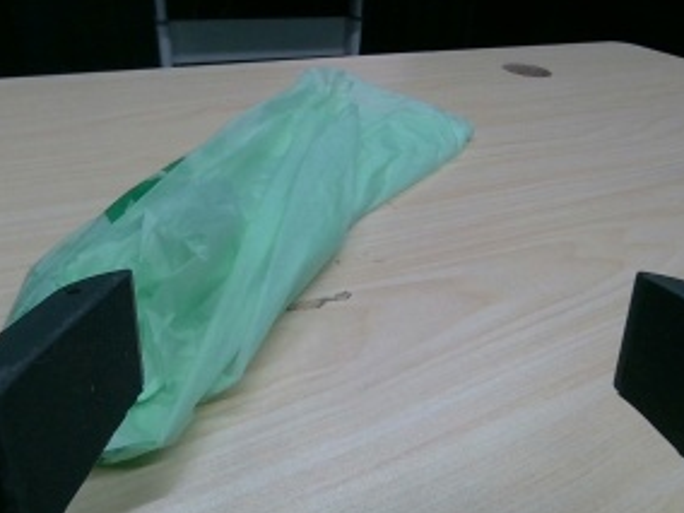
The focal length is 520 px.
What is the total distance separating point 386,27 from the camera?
2.49 m

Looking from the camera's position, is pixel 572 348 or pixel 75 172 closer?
pixel 572 348

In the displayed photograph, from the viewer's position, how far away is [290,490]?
0.15m

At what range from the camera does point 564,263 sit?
0.817 ft

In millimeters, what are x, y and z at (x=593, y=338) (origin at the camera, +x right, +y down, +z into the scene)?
(99, 32, 207)

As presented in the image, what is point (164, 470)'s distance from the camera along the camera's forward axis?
0.15m

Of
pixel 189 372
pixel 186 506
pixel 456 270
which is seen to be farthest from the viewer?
pixel 456 270

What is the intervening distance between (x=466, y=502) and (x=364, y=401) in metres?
0.04

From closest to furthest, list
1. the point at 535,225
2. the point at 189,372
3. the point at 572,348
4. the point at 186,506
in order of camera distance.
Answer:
the point at 186,506, the point at 189,372, the point at 572,348, the point at 535,225

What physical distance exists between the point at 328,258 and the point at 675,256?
0.17m

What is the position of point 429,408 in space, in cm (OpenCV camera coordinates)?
(2.9, 5.0, 17.3)

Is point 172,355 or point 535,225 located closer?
point 172,355

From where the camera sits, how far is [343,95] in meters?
0.38

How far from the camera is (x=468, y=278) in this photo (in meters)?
0.23

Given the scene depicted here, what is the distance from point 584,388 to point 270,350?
0.367ft

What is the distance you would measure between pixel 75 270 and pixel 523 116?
1.174 ft

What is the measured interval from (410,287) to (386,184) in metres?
0.08

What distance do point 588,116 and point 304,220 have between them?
31.5 cm

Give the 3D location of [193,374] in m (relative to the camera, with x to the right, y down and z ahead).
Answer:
(-0.045, 0.036, 0.160)

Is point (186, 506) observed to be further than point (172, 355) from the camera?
No

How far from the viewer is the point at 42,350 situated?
0.06m

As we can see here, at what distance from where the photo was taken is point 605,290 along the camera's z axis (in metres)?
0.23

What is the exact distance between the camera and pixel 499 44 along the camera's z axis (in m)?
1.64
